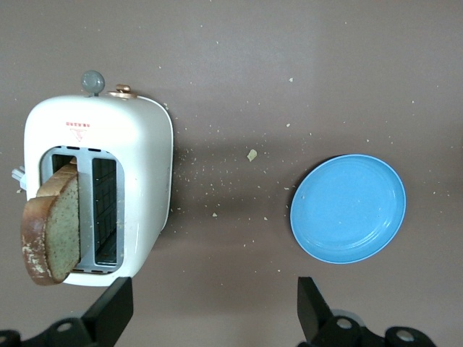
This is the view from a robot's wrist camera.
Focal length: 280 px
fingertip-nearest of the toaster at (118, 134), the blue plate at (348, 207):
The toaster.
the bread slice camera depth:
10.1 inches.
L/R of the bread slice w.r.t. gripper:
Left.
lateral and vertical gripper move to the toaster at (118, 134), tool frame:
Left: 4.3 inches, up: 3.7 inches.
